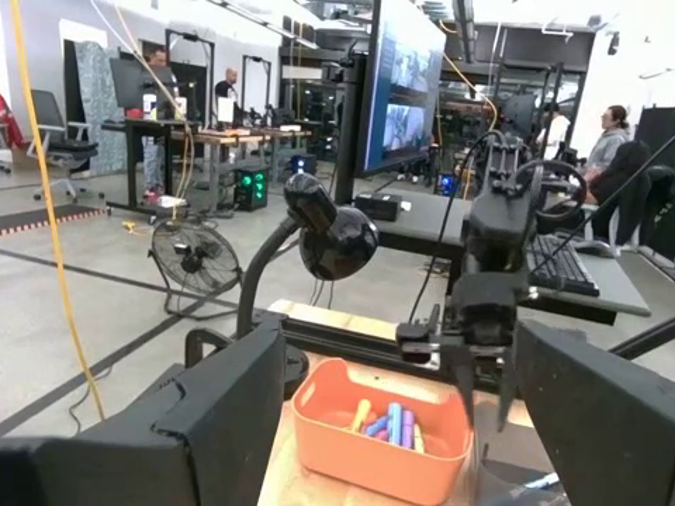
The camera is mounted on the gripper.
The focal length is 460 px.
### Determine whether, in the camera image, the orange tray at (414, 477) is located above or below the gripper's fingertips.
below

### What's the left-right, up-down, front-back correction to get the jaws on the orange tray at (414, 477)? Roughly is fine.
52mm to the right, then 323mm down, then 272mm forward

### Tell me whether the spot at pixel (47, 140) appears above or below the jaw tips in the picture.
above

